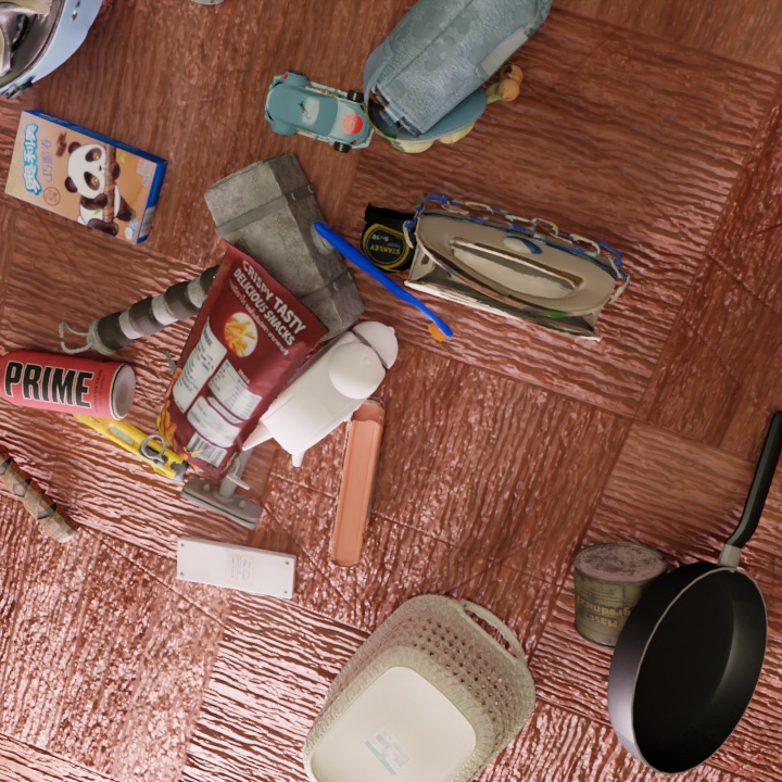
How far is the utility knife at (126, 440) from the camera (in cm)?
109.6
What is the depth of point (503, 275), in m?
0.810
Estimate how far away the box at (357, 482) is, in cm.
103.2
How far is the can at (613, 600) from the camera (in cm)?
97.9
